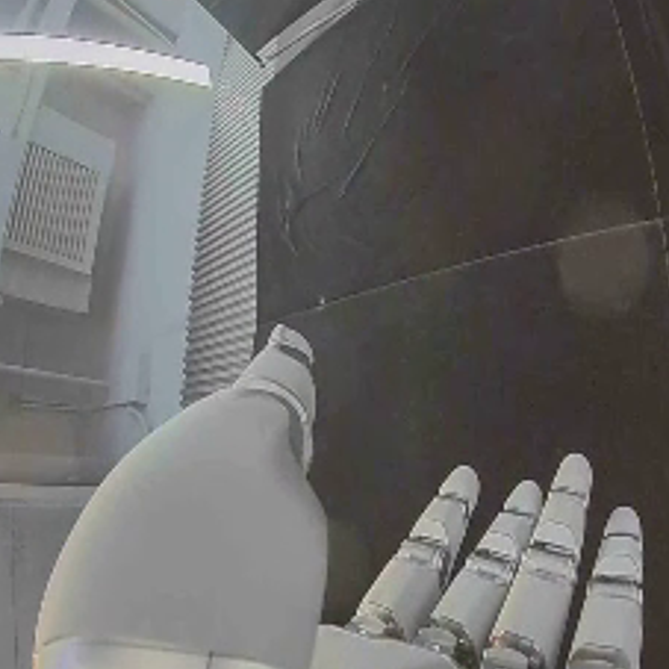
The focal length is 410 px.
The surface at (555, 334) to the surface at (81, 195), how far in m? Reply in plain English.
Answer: From the surface at (555, 334) to the surface at (81, 195) it is 2.55 metres.
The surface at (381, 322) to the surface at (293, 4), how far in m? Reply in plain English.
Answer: From the surface at (381, 322) to the surface at (293, 4) it is 0.96 metres.
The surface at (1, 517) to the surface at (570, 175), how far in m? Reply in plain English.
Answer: From the surface at (1, 517) to the surface at (570, 175) it is 2.30 metres.
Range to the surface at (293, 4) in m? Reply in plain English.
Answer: The scene depth at the surface at (293, 4) is 1.21 metres.
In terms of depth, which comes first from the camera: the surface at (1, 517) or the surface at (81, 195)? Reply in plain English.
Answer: Between the surface at (1, 517) and the surface at (81, 195), the one more in the foreground is the surface at (1, 517).
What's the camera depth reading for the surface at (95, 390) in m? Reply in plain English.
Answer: The surface at (95, 390) has a depth from the camera of 2.16 metres.
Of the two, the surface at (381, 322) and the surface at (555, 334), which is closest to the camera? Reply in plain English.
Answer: Between the surface at (381, 322) and the surface at (555, 334), the one that comes first in depth is the surface at (555, 334).
